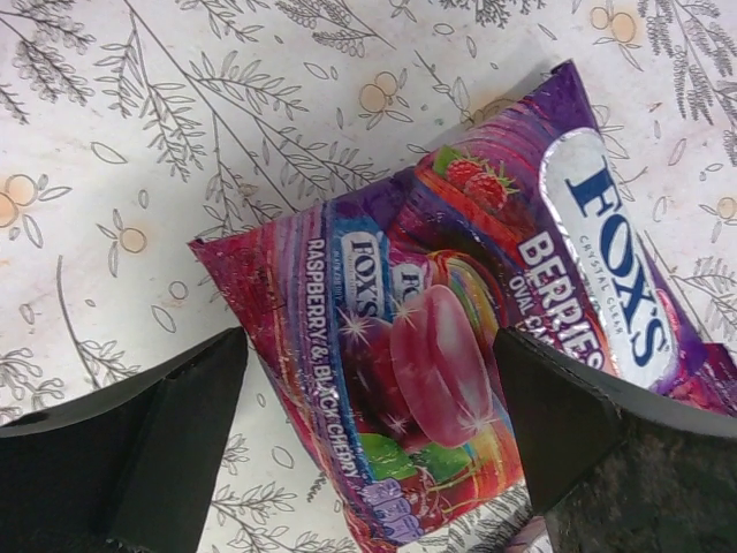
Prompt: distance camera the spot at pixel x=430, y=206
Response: Roughly 0.142 m from the viewpoint.

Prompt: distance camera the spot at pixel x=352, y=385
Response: Roughly 0.136 m from the viewpoint.

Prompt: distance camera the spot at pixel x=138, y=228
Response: Roughly 0.152 m from the viewpoint.

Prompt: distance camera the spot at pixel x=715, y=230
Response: Roughly 0.194 m from the viewpoint.

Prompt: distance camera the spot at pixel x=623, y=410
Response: Roughly 0.078 m from the viewpoint.

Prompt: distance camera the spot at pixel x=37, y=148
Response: Roughly 0.145 m from the viewpoint.

